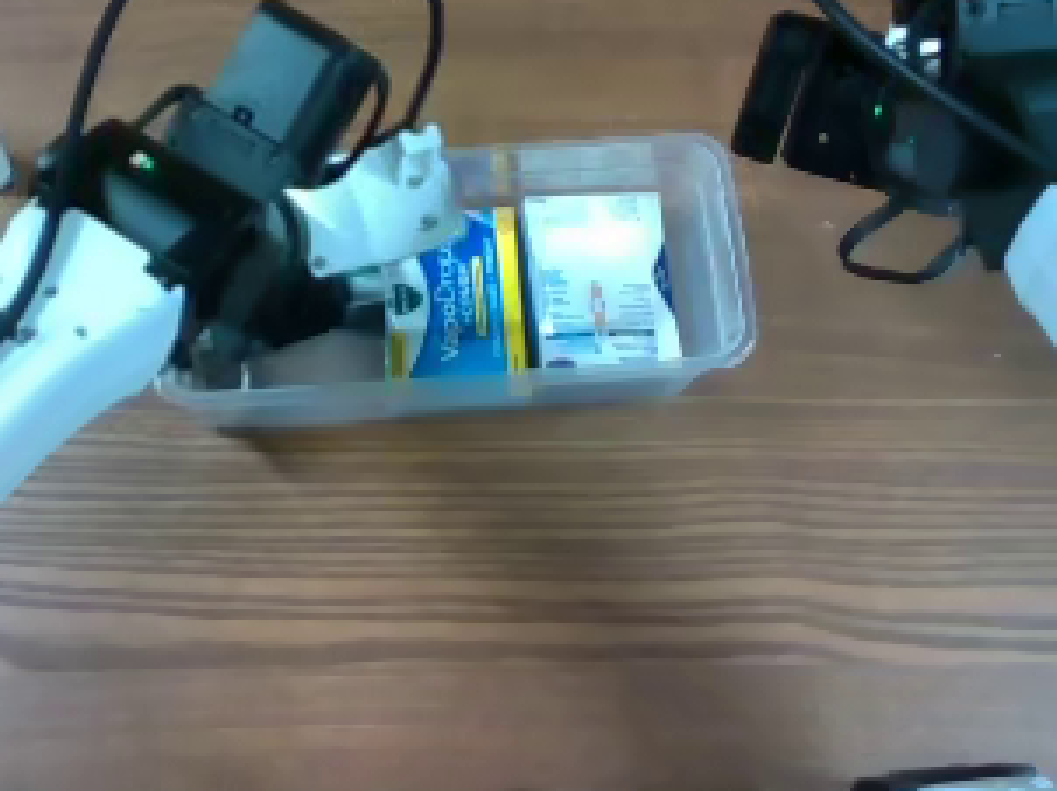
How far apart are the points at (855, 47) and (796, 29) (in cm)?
3.1
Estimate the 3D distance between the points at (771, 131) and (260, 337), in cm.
25.2
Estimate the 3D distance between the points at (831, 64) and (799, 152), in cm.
4.0
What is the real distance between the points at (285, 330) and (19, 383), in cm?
25.4
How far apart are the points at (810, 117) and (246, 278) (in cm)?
27.6
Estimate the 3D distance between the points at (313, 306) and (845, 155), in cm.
24.5
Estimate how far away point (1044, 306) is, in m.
0.521
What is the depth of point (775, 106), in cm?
72.1
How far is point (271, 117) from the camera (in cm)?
61.4
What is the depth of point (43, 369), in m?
0.503
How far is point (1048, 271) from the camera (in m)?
0.512
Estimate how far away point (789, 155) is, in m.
0.703
